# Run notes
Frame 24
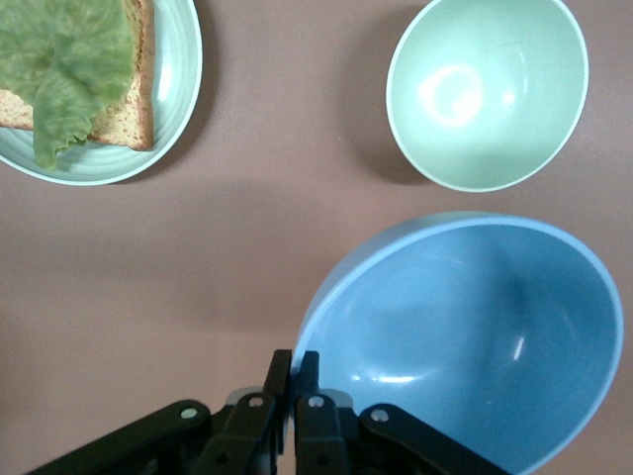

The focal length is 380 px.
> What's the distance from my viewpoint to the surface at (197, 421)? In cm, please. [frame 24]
Somewhere near 10.7 cm.
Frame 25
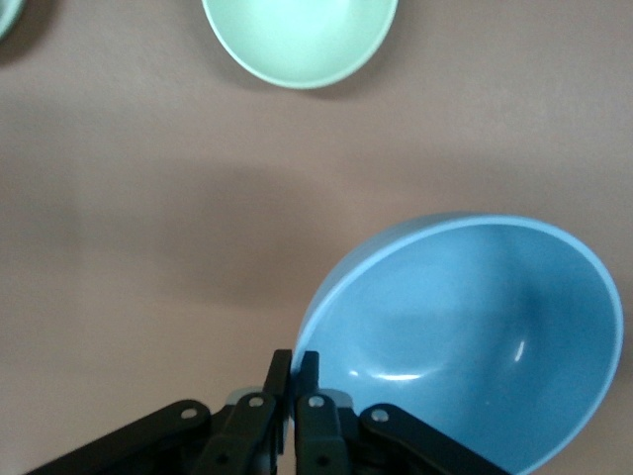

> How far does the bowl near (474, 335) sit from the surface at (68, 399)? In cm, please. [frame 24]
Around 39.5 cm, point to point.
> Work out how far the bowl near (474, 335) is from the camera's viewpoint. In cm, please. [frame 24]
Maybe 18.8 cm.
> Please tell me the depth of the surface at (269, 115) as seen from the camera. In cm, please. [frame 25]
The surface at (269, 115) sits about 33.6 cm away.
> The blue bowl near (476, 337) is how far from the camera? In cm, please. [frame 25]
About 18.8 cm.
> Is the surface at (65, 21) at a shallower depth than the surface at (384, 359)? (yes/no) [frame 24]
No.
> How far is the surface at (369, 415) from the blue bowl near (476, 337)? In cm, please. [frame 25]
Estimated: 10.0 cm.
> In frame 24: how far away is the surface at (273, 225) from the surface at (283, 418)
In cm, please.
Somewhere around 21.7 cm.
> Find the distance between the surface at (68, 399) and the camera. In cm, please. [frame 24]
About 38.0 cm.
